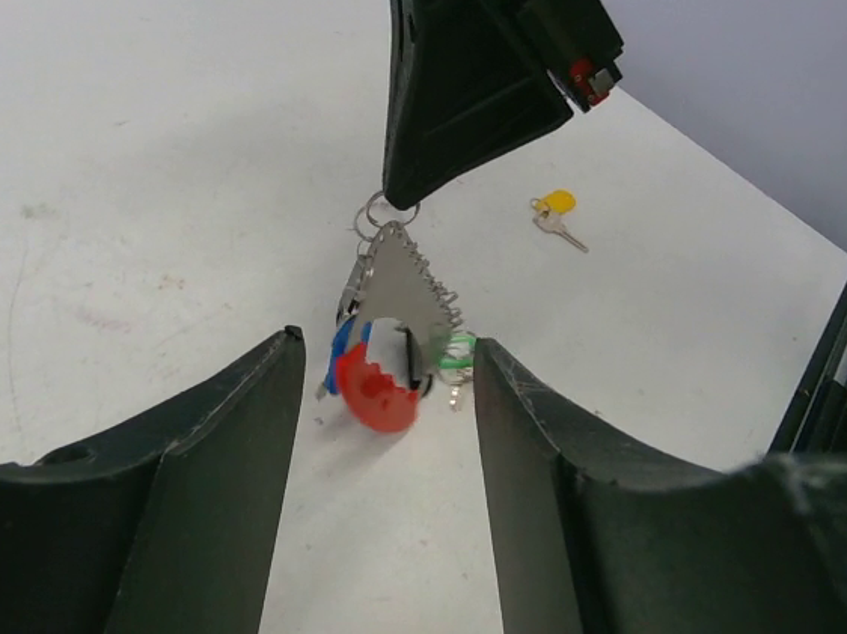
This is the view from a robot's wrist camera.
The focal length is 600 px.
Question: Left/right offset of the yellow-capped key seen at (x=561, y=201) with respect to the end effector? Tell me briefly.
Answer: Roughly 0.141 m right.

Question: How far does the hand have to reach forward to get level with the yellow-capped key seen at (x=561, y=201)? Tell me briefly.
Answer: Something like 0.313 m.

